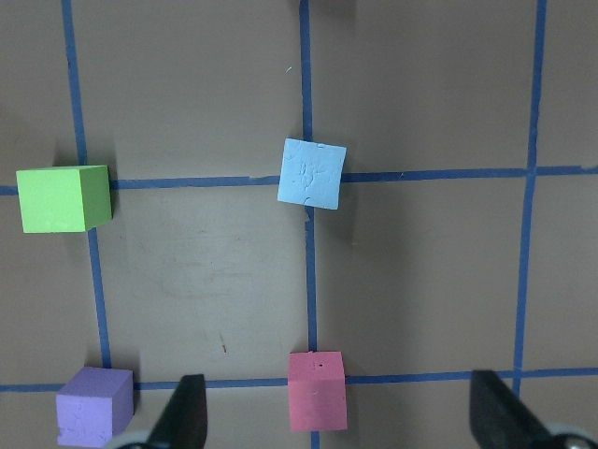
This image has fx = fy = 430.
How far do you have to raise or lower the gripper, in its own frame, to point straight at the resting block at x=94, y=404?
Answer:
It's 16.6 cm down in the gripper's frame.
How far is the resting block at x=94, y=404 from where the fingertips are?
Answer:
The gap is 40.3 cm.
